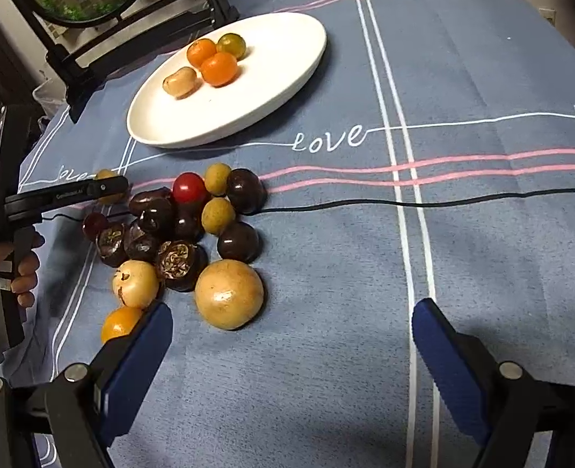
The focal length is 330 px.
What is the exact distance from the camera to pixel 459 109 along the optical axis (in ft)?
0.742

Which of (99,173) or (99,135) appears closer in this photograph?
(99,173)

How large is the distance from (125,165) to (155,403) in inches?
10.97

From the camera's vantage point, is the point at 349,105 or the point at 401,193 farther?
the point at 349,105

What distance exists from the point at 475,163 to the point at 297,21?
0.290 meters

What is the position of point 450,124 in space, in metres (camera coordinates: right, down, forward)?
(0.126, -0.083, 0.223)

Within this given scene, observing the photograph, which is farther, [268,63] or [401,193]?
[268,63]

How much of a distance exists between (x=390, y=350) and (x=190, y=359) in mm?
130

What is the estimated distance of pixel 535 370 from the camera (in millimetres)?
127

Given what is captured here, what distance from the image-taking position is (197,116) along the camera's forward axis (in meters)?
0.347

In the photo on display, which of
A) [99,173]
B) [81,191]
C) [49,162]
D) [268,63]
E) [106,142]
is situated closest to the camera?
[81,191]

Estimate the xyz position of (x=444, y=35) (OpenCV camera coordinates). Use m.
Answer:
(0.167, -0.209, 0.275)

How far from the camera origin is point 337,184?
0.777 ft

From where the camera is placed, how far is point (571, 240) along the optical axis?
14.8 cm

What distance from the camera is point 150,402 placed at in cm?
19.8

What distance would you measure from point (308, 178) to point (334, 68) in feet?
0.469

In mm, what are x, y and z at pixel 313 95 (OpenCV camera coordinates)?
(25, -134, 300)

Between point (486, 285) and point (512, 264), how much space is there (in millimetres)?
22

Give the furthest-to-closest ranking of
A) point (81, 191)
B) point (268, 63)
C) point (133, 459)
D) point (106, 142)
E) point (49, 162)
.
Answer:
point (49, 162) → point (106, 142) → point (268, 63) → point (81, 191) → point (133, 459)

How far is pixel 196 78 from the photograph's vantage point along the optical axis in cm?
36.5

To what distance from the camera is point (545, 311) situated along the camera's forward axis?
139 mm

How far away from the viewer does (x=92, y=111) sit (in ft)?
1.607

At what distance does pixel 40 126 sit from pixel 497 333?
177.2cm
